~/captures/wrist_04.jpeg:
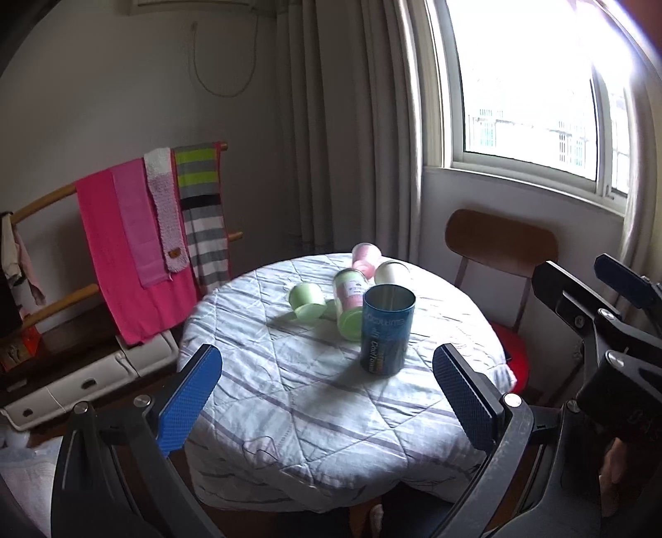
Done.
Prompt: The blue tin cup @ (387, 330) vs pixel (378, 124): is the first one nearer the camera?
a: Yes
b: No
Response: a: Yes

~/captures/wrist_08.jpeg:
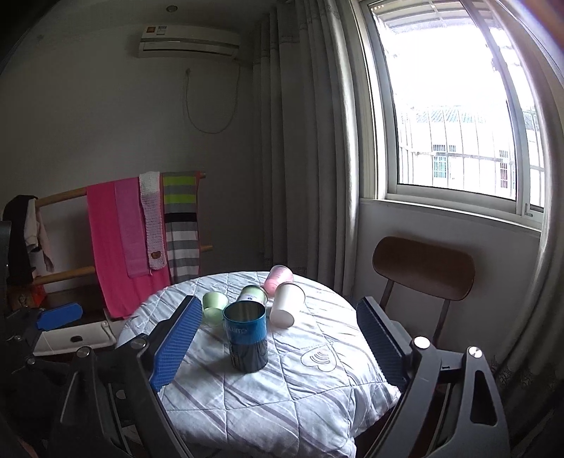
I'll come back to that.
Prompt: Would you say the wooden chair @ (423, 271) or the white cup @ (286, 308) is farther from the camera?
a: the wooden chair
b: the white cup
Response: a: the wooden chair

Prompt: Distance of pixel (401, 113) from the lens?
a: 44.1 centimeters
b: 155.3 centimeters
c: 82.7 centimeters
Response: c: 82.7 centimeters

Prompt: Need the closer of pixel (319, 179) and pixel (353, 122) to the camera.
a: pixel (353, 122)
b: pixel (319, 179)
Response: a: pixel (353, 122)

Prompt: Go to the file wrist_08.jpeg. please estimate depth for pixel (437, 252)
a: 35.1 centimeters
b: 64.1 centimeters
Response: b: 64.1 centimeters

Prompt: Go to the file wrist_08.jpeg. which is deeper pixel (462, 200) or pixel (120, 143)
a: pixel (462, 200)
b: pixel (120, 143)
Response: b: pixel (120, 143)

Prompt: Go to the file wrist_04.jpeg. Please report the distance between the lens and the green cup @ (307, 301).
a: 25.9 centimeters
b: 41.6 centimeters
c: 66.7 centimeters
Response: b: 41.6 centimeters

